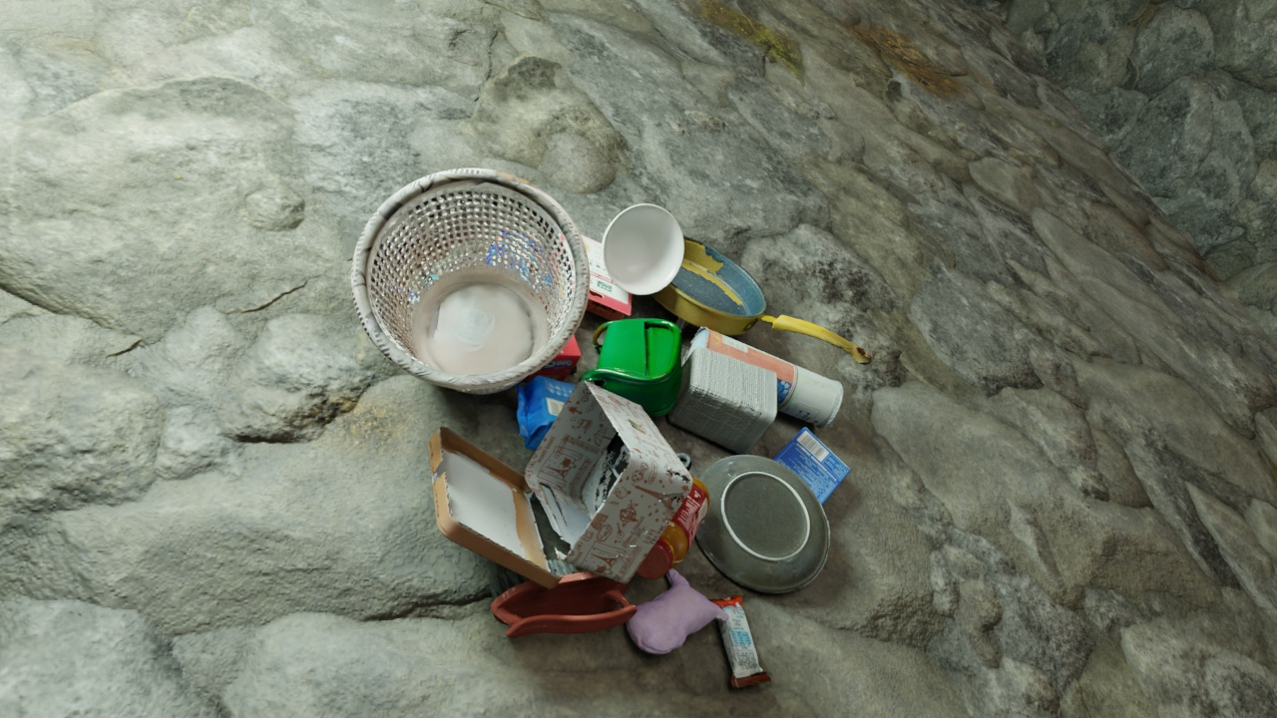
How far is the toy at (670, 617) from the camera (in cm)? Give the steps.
Opposite edges: (699, 592), (644, 652)
Physical size across the line of sight ≈ 8.4 cm
Size in the image = √((699 - 644)² + (652 - 592)²) = 81 px
Focal length ≈ 920 px
Depth = focal length × physical size / size in the image = 920 × 8.4 / 81 = 95.4 cm
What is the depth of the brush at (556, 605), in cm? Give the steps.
Opposite edges: (491, 610), (626, 588)
Physical size across the line of sight ≈ 13.2 cm
Size in the image = √((626 - 491)² + (610 - 588)²) = 137 px
Depth = focal length × physical size / size in the image = 920 × 13.2 / 137 = 88.6 cm
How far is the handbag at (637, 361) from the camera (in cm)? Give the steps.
Opposite edges: (581, 376), (681, 376)
Physical size across the line of sight ≈ 12.4 cm
Size in the image = 681 - 581 = 100 px
Depth = focal length × physical size / size in the image = 920 × 12.4 / 100 = 114.1 cm
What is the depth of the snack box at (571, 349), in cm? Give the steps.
Opposite edges: (586, 241), (521, 383)
Physical size across the line of sight ≈ 19.4 cm
Size in the image = √((586 - 521)² + (383 - 241)²) = 156 px
Depth = focal length × physical size / size in the image = 920 × 19.4 / 156 = 114.4 cm
